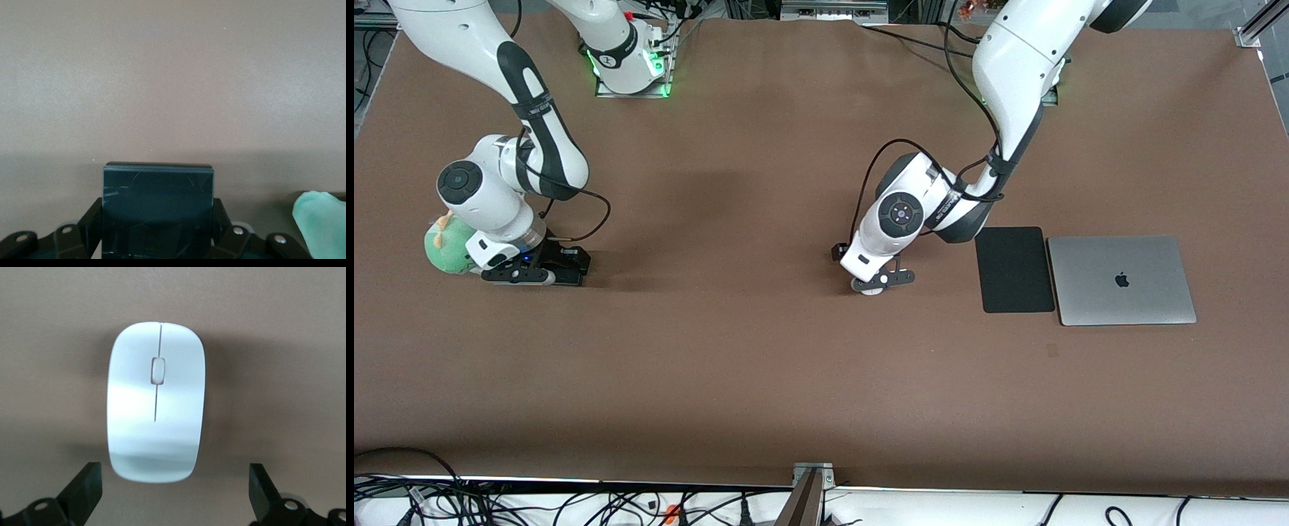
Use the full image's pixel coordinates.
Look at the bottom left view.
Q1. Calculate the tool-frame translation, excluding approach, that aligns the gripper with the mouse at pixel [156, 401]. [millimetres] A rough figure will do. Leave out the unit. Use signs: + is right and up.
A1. -11, 47

